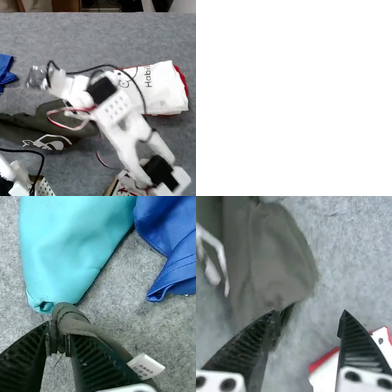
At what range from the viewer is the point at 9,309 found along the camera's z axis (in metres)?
0.185

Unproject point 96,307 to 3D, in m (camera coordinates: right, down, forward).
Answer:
(-0.001, 0.012, 0.192)

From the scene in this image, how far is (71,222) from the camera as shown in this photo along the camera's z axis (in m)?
0.156

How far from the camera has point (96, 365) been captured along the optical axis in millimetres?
95

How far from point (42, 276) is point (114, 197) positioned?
76 millimetres

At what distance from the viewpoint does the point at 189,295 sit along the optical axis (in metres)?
0.199

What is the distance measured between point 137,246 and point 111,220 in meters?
0.038

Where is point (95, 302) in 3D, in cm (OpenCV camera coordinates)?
(-0.3, 0.7, 19.2)

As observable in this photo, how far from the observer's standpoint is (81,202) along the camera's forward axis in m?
0.154

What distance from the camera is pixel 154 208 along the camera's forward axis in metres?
0.170

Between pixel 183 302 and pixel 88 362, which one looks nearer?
pixel 88 362

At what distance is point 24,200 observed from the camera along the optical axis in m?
0.156

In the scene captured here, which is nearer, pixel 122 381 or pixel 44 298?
pixel 122 381

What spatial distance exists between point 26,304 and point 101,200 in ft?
0.335

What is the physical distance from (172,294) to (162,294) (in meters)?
0.022

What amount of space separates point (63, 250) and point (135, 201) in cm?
6.6

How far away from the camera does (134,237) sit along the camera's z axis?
0.196 m

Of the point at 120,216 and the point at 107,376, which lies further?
the point at 120,216

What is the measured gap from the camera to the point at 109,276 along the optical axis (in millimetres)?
194

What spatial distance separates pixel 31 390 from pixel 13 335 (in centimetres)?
10.9

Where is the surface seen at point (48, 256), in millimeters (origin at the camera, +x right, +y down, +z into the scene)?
(-36, -27, 159)
